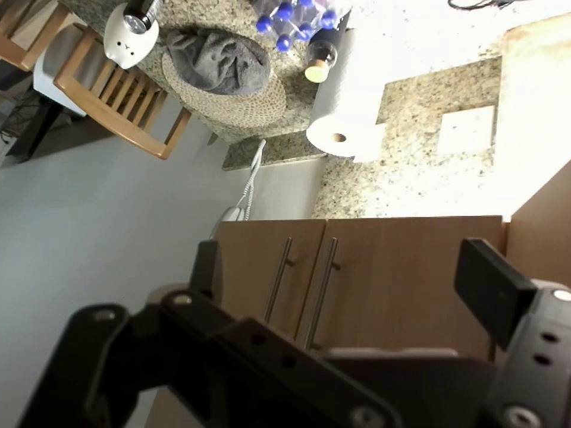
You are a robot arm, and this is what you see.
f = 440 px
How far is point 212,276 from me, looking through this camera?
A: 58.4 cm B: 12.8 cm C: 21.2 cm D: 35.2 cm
B
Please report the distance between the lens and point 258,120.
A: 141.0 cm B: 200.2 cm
A
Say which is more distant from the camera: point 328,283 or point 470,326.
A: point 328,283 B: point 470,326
A
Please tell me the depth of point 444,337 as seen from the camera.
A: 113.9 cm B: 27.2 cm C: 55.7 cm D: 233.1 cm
C
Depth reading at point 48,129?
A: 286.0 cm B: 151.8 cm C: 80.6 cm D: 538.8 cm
A
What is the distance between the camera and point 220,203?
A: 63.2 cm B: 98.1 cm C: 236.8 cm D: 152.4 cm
D
